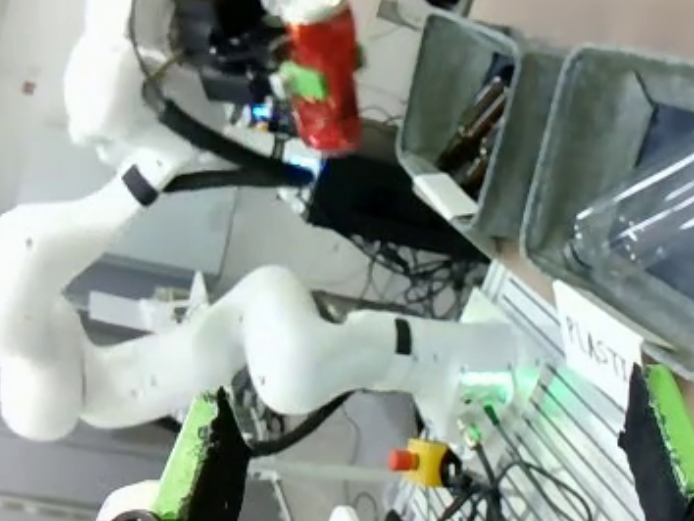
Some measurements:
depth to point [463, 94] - 958 mm
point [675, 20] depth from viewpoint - 637 mm
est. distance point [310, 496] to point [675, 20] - 2729 mm
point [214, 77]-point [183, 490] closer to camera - point [183, 490]
